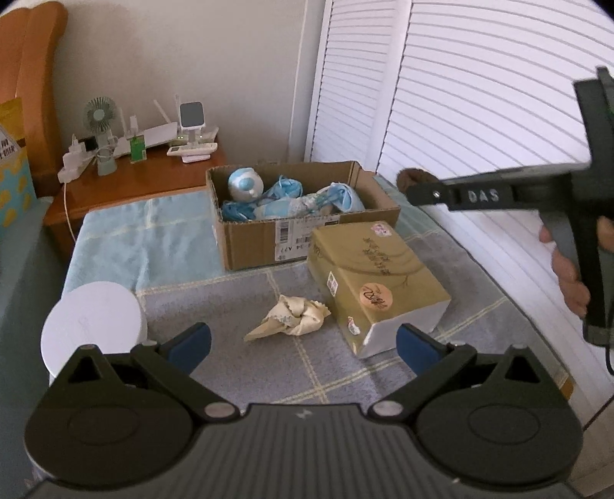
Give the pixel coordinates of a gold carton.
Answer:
[376,284]

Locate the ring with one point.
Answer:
(413, 179)

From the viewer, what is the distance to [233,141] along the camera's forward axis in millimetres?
950

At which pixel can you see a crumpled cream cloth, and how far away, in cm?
[292,321], 25.3 cm

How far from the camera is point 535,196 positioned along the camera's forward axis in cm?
11.2

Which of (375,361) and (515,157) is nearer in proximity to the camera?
(375,361)

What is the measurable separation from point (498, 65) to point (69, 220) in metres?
0.86

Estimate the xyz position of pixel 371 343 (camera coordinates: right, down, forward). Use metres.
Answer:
(0.058, 0.075, 0.235)

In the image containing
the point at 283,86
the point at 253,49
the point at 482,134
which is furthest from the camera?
the point at 283,86

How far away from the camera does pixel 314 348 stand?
26.1cm

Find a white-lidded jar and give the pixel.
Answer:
[92, 326]

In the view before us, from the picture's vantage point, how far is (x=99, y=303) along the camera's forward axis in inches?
7.24

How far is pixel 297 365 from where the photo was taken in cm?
24.6

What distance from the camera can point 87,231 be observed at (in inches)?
13.64

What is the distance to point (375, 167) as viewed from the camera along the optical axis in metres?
0.62

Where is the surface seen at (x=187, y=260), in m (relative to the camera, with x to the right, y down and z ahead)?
(-0.142, 0.003, 0.329)

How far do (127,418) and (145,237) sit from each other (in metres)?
0.36

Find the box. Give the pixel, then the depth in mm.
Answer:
(250, 242), 300 mm

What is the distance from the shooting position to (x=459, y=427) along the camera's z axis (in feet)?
0.16

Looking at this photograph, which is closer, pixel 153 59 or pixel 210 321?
pixel 210 321

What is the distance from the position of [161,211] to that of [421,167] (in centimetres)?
46.2

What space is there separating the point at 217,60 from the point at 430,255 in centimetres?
86.1
